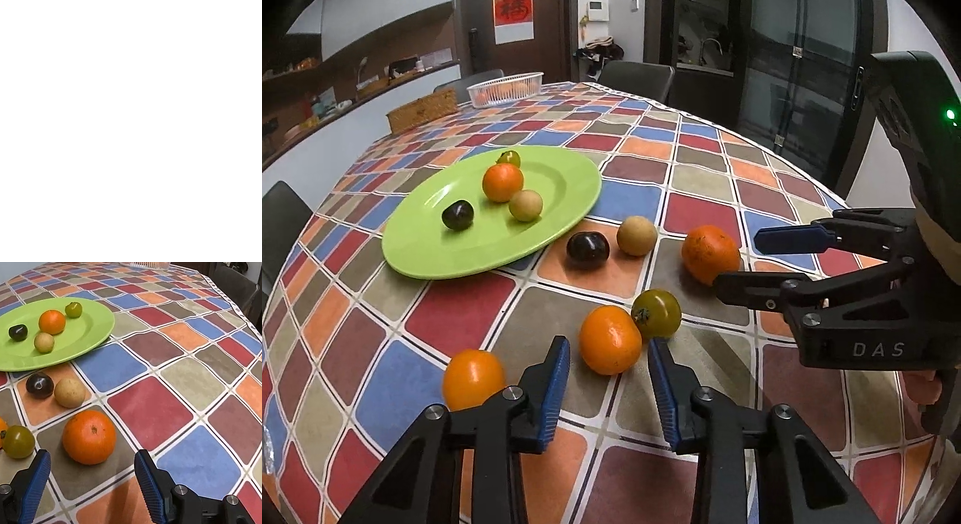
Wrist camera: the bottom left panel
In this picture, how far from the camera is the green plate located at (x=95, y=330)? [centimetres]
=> 24.6
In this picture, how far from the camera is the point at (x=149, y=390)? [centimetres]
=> 20.1
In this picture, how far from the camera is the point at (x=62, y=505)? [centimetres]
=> 11.3
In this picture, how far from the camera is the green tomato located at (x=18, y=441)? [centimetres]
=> 12.0
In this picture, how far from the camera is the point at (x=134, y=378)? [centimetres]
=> 21.0
